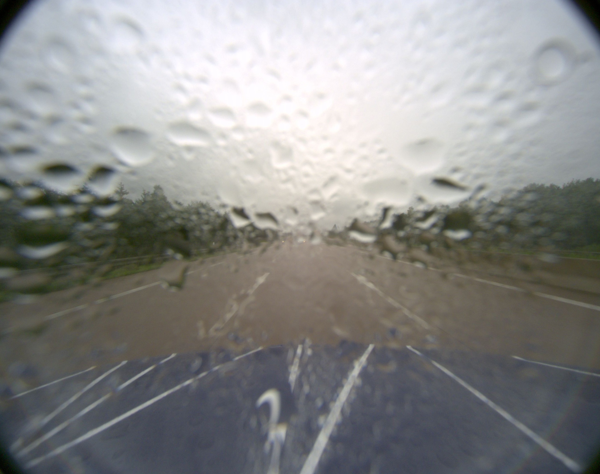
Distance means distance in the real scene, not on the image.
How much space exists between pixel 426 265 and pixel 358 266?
3531mm

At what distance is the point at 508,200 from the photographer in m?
60.1

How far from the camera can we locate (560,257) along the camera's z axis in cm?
582

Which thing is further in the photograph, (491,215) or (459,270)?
(491,215)

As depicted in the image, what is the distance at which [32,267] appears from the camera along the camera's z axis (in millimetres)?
19082

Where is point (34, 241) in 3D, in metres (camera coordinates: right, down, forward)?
(-25.20, 0.23, 19.91)

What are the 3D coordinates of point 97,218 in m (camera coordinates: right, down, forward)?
(-25.17, -2.52, 26.05)

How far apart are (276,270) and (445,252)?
814 centimetres

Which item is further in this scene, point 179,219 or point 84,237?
point 179,219

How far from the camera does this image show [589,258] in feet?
16.9

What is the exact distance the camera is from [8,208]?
89.5ft

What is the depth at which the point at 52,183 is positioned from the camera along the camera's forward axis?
3728 centimetres

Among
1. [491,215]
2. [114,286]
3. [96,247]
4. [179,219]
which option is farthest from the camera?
[491,215]

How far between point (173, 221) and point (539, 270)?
49268 mm

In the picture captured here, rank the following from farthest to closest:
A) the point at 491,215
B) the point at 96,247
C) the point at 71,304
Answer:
the point at 491,215 → the point at 96,247 → the point at 71,304

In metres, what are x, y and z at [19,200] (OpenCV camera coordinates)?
(-37.60, -5.19, 28.07)

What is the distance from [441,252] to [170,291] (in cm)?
1174

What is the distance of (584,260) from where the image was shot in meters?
5.43

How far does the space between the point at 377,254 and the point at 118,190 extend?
112ft

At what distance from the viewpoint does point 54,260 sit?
2209 centimetres

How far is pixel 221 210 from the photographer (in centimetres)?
7212

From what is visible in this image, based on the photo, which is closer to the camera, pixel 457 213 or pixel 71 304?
pixel 71 304

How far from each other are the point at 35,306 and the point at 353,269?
1088 centimetres
